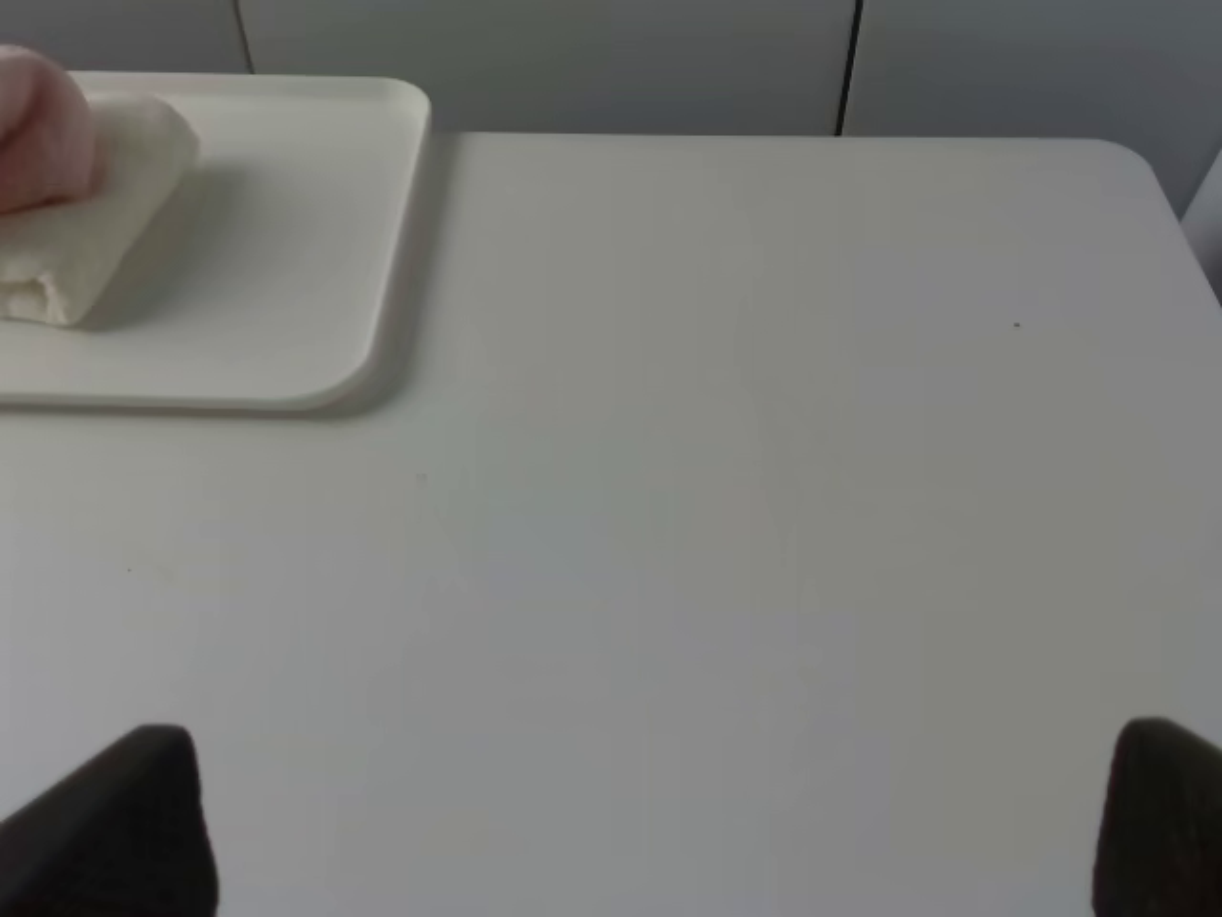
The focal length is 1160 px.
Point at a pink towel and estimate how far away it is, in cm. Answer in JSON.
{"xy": [48, 138], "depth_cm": 53.3}
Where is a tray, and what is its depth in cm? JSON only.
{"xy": [256, 291], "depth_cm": 54.4}
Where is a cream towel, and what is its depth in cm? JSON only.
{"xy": [62, 253], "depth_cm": 53.1}
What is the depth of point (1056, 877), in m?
0.371
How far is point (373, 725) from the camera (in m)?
0.398
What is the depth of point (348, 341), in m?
0.523
